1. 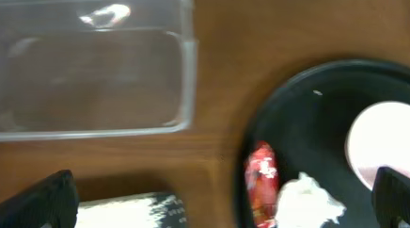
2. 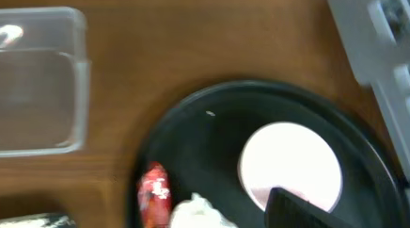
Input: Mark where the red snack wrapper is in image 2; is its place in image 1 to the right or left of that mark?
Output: right
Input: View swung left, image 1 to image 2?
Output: no
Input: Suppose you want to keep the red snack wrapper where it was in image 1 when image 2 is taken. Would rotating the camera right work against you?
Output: yes
